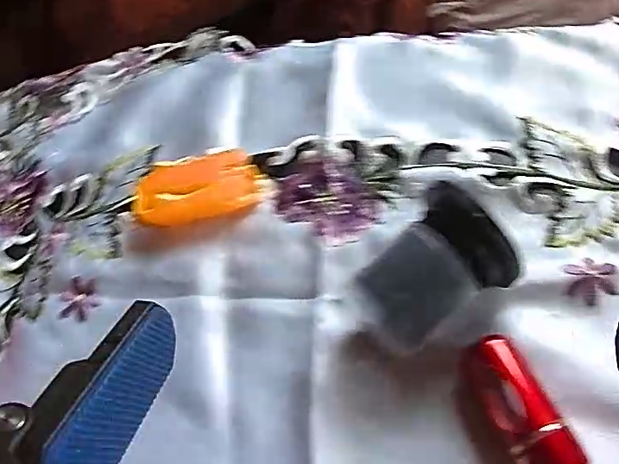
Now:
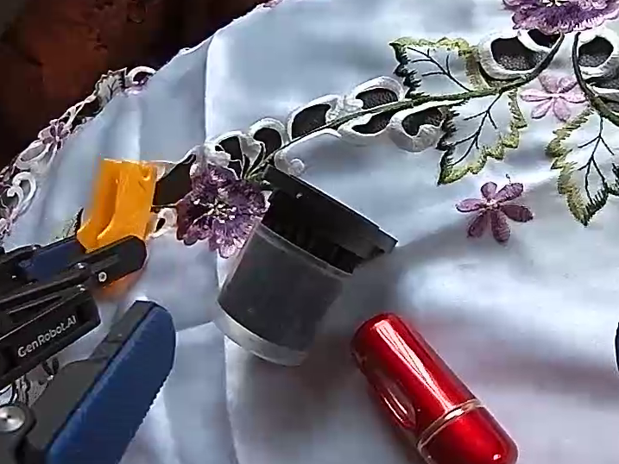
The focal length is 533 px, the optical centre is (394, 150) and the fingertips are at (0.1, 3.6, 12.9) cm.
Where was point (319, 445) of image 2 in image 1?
[399, 435]
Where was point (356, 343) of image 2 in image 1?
[474, 352]
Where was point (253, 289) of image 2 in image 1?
[405, 278]
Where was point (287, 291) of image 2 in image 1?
[430, 290]
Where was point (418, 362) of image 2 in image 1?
[525, 380]
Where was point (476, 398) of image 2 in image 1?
[567, 419]
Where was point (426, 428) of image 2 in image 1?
[530, 433]
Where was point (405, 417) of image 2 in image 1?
[509, 422]
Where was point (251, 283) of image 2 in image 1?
[406, 272]
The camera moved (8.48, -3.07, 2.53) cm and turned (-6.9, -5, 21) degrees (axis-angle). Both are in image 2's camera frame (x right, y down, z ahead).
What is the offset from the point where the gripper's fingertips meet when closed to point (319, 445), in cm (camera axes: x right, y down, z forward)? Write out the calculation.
In image 1: (399, 435)
Lens distortion: too large to triangulate
Depth: about 17.8 cm
Right of the camera: about -2.8 cm
Down from the camera: about 11.2 cm
From the fingertips = (right, down, depth) - fingertips = (-2.8, 11.2, 17.8) - (0.1, 3.6, 12.9) = (-2.9, 7.6, 4.9) cm
Between the fingers? no
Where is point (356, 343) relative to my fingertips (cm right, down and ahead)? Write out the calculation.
In image 1: (474, 352)
Lens distortion: noticeable, but triangulation still works here
With the camera's turn undone = (474, 352) rotated by (6.9, 5, -21) degrees = (573, 237)
Disparity in x = 573 - 356 = 217 px
Pixels from centre = 573 - 394 = 179 px
Depth = (focal length * move right - pixels from centre * move ahead) / disparity = (533 * 8.48 - 179 * 2.53) / 217 = (4519.84 - 452.87) / 217 = 4066.97 / 217 = 18.7 cm
Right of the camera: about -1.4 cm
Down from the camera: about 7.2 cm
From the fingertips = (right, down, depth) - fingertips = (-1.4, 7.2, 18.7) - (0.1, 3.6, 12.9) = (-1.5, 3.6, 5.8) cm
Between the fingers? no
